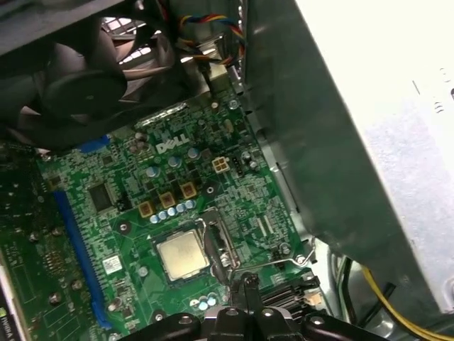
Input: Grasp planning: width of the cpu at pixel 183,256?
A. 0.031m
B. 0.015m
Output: A.
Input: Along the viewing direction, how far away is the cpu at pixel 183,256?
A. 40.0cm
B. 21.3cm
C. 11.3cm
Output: B.
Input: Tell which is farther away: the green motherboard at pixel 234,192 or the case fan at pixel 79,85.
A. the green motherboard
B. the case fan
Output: A.
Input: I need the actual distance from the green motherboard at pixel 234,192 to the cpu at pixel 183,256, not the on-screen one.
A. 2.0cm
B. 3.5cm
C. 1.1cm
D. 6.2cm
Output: D.
